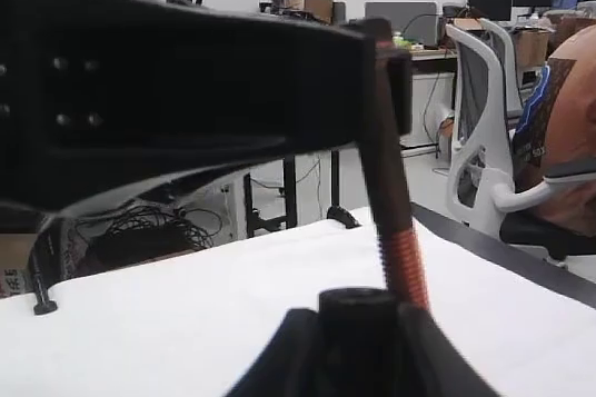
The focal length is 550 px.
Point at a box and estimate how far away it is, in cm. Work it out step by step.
Pixel: (532, 42)
Endpoints: (532, 30), (532, 67)
Span in pixels = 67 - 30 = 37 px
Physical span ≈ 21.3 cm
Depth = focal length · physical span / span in pixels = 550 · 21.3 / 37 = 316.6 cm
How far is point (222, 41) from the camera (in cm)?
11.3
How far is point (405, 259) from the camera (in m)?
0.129
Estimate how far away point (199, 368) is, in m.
0.501
